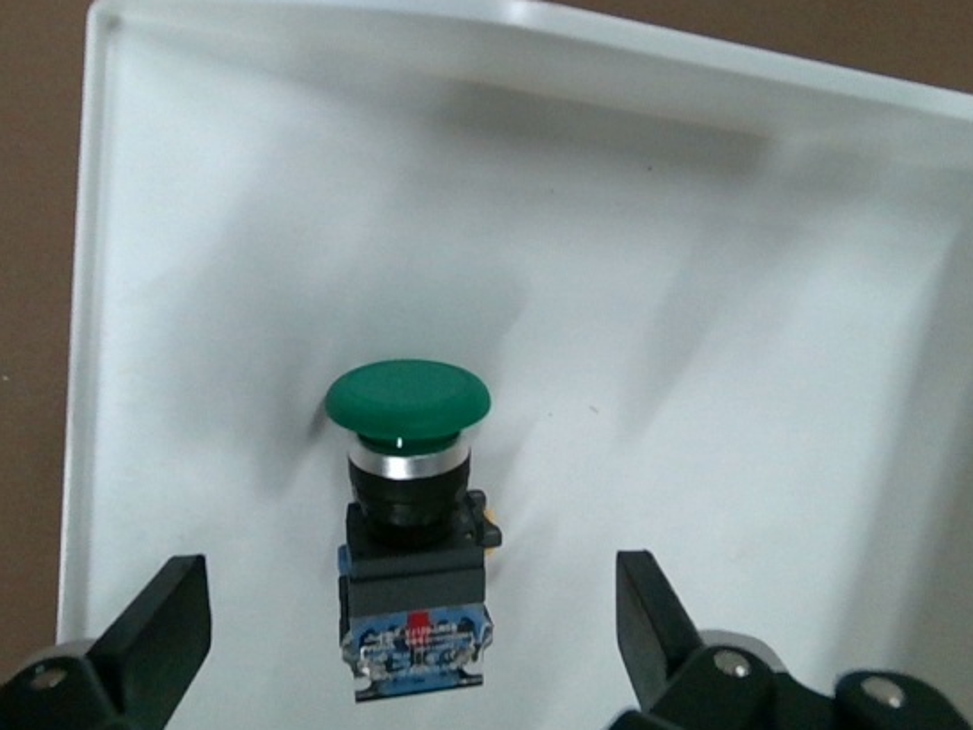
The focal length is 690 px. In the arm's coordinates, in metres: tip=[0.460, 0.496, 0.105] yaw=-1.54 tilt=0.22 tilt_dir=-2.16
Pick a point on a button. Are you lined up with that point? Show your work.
Button: pixel (407, 525)
Spot straight below the gripper: (412, 564)
Error right in the picture ~ -0.001 m
Error up in the picture ~ 0.010 m
Picture right, in the arm's axes = (cos(yaw), sin(yaw)) = (cos(-1.54), sin(-1.54)) = (0.031, -1.000)
Picture up, in the arm's axes = (-sin(yaw), cos(yaw)) = (1.000, 0.031)
Move = error right * picture right + error up * picture up = -0.001 * (0.031, -1.000) + 0.010 * (1.000, 0.031) = (0.010, 0.001) m
Target = tip + move = (0.460, 0.496) + (0.010, 0.001) = (0.470, 0.497) m
Distance to move = sqrt(0.010**2 + 0.001**2) = 0.010 m
Lined up (within 0.02 m)? 0.010 < 0.02, so yes
